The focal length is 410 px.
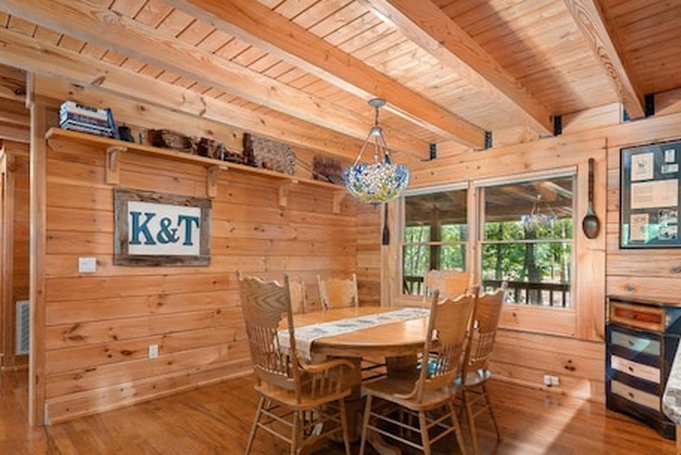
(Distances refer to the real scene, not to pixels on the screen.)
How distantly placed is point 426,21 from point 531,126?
204cm

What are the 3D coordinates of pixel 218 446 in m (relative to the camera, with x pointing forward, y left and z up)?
(2.47, 0.78, -1.39)

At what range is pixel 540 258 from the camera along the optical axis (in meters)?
4.17

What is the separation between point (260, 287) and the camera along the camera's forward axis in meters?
2.19

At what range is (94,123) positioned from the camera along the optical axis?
293 cm

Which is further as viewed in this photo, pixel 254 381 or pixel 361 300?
pixel 361 300

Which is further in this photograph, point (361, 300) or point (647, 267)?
point (361, 300)

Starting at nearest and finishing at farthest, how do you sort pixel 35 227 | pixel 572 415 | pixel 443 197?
pixel 35 227 < pixel 572 415 < pixel 443 197

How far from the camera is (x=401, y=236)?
202 inches

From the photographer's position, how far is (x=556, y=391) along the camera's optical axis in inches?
150

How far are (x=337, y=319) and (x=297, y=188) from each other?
217 cm

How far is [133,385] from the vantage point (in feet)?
10.3

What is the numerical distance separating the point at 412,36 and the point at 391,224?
3166 millimetres

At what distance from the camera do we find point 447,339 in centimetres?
224

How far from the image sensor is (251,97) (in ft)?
9.81

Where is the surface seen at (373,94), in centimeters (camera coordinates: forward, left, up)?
(291, -20, 89)

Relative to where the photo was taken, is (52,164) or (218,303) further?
(218,303)

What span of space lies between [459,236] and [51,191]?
387 centimetres

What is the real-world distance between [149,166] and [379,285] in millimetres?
3052

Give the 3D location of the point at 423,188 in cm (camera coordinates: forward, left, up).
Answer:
(494, -93, 43)

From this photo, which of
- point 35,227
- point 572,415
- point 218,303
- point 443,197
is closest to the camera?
point 35,227

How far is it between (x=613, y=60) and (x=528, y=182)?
181 cm

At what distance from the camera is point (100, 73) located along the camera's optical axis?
107 inches
